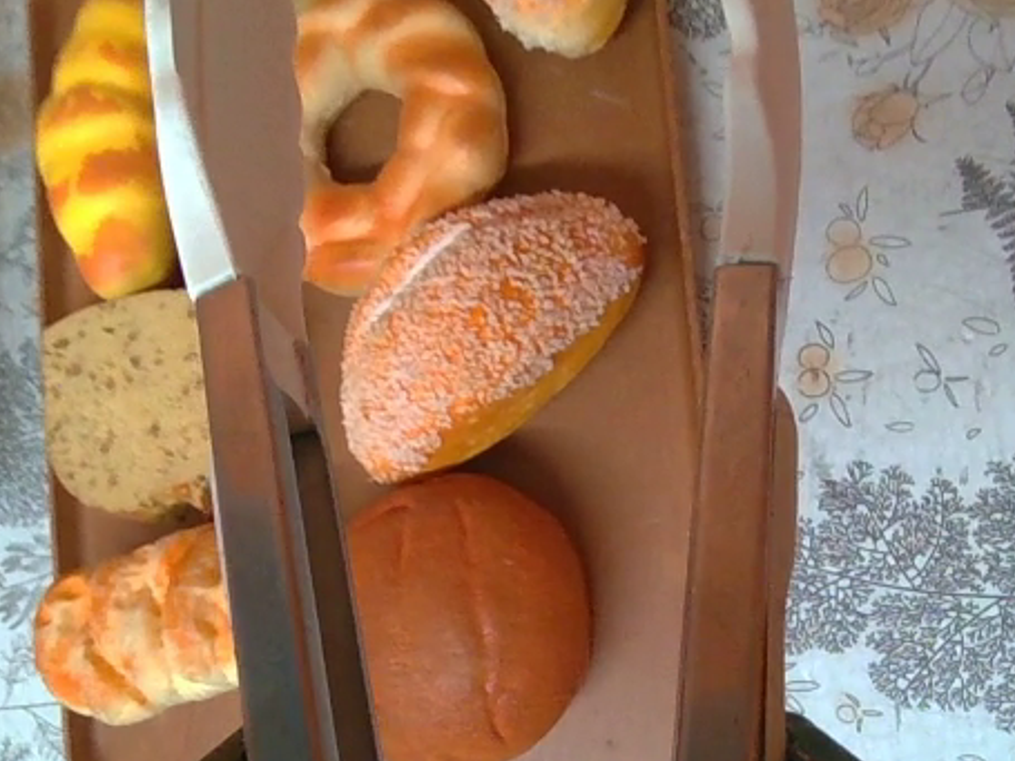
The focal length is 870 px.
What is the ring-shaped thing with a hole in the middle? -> A ring-shaped bread, real or imitation.
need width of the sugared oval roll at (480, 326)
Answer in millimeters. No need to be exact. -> 64mm
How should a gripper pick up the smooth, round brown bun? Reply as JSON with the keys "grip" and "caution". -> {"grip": "Close the jaws gently on opposite sides of the bun", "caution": "Avoid squeezing hard, as it may be soft, and don't knock the bread touching it"}
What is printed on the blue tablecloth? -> The tablecloth is white and grey, with flowers and leaves.
